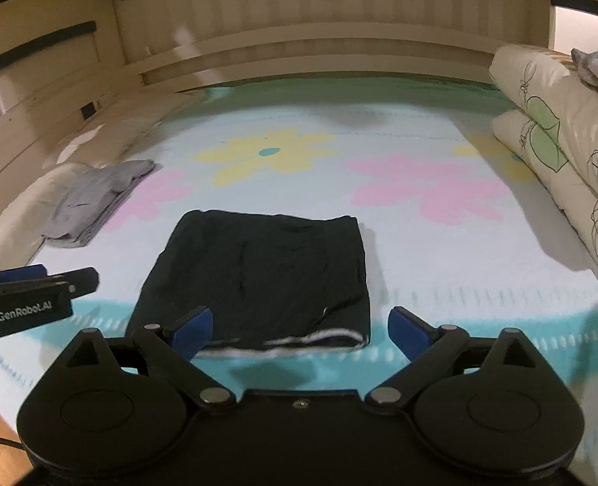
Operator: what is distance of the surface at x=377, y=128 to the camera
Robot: about 0.629m
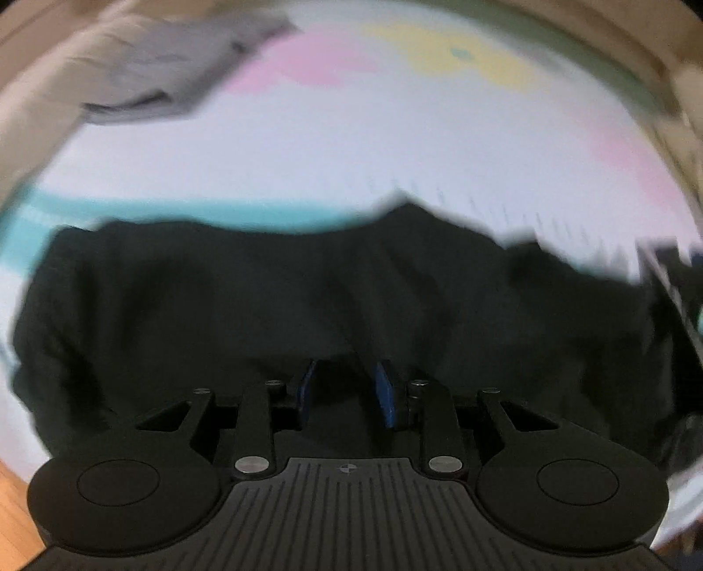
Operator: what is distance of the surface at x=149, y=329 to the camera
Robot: about 0.163m
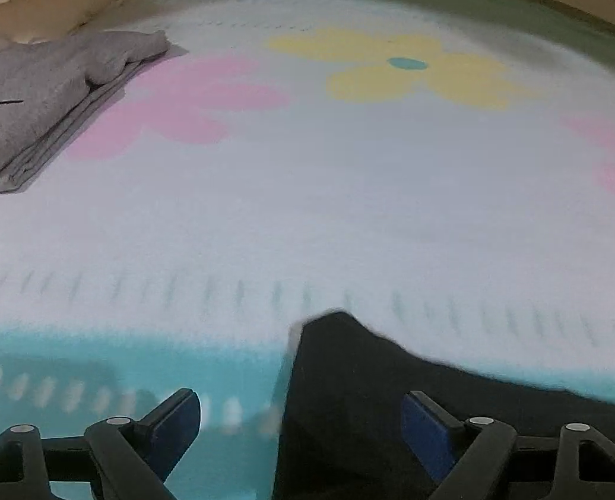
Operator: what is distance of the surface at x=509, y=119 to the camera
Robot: about 0.410m
